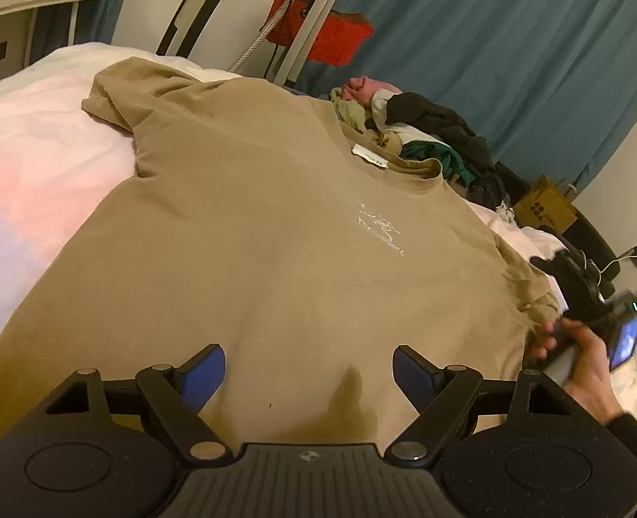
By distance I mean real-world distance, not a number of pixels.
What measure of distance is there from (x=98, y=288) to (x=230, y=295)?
3.16 inches

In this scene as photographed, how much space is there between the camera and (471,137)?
1.120 meters

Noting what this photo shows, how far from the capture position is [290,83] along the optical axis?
1095mm

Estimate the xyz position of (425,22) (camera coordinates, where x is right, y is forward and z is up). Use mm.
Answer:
(480, 1185, 1046)

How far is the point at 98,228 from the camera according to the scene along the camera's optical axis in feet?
0.619

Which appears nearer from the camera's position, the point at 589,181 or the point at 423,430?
the point at 423,430

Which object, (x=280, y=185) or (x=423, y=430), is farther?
(x=280, y=185)

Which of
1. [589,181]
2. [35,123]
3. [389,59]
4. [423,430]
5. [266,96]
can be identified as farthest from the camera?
[589,181]

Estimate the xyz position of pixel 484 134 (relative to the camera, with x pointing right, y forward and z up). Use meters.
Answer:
(0.841, 1.498, 0.630)

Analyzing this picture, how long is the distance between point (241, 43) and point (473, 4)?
42.46 inches

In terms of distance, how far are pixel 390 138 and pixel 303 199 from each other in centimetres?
94.6

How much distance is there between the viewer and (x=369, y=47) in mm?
1279

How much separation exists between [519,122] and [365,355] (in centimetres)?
173.5

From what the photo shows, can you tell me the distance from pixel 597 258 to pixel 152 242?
5.954 feet

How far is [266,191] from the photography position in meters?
0.268

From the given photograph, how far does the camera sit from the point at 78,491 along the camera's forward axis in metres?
0.038

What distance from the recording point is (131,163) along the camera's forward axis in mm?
248

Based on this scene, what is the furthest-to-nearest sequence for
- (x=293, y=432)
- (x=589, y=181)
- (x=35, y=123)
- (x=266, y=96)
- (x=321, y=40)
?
(x=589, y=181), (x=321, y=40), (x=266, y=96), (x=35, y=123), (x=293, y=432)

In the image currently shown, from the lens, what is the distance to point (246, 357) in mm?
175

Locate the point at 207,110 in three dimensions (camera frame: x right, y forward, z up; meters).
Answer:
(-0.111, 0.310, 0.151)

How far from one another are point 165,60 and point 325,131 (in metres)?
0.277

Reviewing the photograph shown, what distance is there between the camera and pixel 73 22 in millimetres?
942
